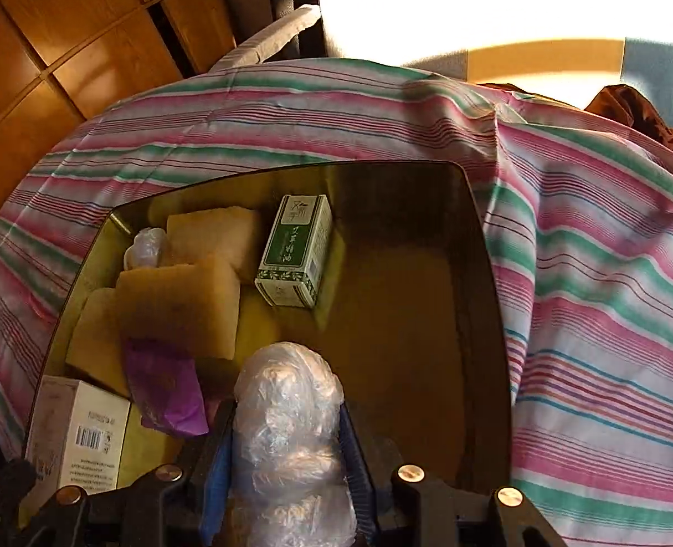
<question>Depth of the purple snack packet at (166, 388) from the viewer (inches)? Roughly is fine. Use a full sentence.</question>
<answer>In camera coordinates, the purple snack packet at (166, 388) has a depth of 6 inches.</answer>
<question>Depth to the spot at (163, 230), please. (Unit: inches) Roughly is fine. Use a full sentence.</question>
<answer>The z-distance from the camera to the spot at (163, 230) is 10 inches.</answer>
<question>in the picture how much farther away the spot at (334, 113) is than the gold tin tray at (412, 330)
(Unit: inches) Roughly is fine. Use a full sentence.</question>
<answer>The offset in depth of the spot at (334, 113) relative to the gold tin tray at (412, 330) is 5 inches.</answer>
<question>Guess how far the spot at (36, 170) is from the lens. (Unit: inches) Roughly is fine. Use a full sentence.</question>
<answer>The distance from the camera to the spot at (36, 170) is 20 inches.</answer>
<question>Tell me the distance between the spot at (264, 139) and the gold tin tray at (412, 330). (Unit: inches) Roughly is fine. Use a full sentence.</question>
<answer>Measured in 3D, the distance from the spot at (264, 139) to the gold tin tray at (412, 330) is 10 inches.</answer>
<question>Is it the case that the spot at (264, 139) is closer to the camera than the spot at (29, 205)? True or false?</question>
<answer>True.</answer>
